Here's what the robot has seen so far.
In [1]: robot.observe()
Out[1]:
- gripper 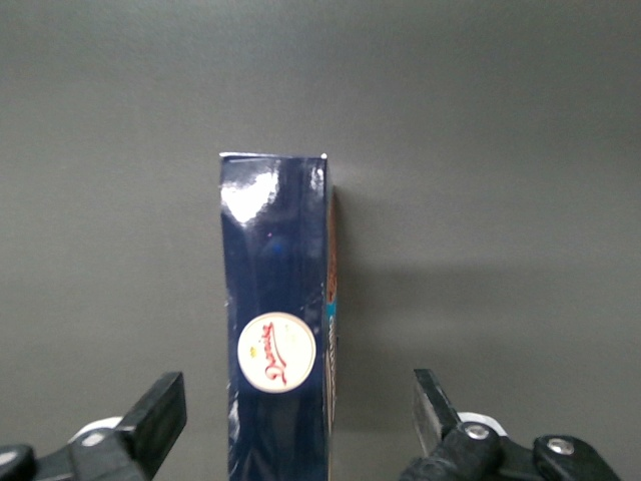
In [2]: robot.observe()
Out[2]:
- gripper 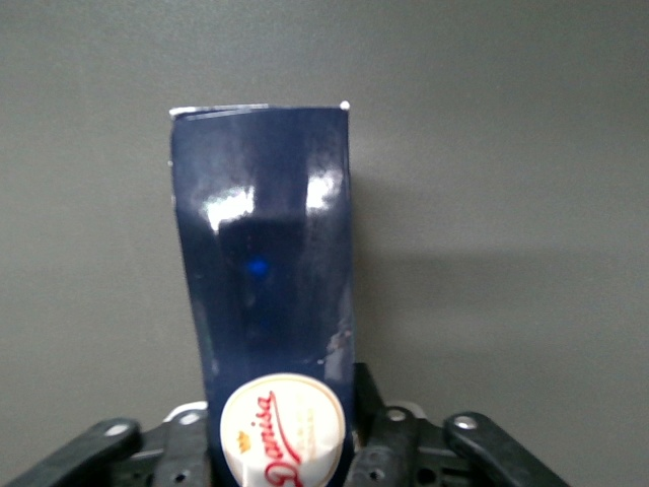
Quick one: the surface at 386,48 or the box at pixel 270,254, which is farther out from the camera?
surface at 386,48
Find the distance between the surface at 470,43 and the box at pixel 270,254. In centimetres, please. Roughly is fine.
18
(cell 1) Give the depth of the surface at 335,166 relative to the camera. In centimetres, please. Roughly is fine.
27
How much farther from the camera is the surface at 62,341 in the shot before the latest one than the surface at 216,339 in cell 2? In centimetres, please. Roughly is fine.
19
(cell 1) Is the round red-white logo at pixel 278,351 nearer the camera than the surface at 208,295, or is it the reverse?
round red-white logo at pixel 278,351
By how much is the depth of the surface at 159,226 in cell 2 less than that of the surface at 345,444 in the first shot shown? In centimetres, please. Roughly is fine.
7
